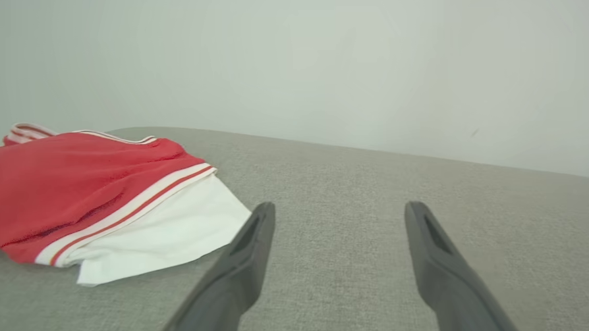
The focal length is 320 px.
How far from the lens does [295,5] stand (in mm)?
556

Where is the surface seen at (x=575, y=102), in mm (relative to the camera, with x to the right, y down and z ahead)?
(524, -122, 535)

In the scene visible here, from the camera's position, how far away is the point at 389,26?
54.4 cm

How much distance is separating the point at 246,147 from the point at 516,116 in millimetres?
505

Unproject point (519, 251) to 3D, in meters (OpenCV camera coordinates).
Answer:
(0.200, 0.076, 0.251)

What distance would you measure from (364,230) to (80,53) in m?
0.64

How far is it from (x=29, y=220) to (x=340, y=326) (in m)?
0.24

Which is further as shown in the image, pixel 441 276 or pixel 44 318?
pixel 44 318

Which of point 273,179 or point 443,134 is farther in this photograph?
point 443,134

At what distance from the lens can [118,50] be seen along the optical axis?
63.1cm

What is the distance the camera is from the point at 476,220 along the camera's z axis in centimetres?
29.0

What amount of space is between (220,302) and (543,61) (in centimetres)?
67.7

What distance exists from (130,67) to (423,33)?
52.9 cm

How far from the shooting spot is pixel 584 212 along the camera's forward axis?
1.036 feet

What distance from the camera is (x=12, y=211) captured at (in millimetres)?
249

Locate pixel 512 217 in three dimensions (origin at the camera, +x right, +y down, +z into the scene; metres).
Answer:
(0.227, 0.053, 0.299)

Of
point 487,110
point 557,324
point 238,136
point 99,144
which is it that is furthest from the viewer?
point 487,110

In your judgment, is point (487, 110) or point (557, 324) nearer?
point (557, 324)

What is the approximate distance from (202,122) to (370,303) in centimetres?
53.9

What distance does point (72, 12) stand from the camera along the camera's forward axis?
61.7cm

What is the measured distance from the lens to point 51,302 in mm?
213

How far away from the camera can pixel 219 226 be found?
10.11 inches

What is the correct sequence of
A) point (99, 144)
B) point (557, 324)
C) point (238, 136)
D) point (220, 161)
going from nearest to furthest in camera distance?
point (557, 324)
point (99, 144)
point (220, 161)
point (238, 136)
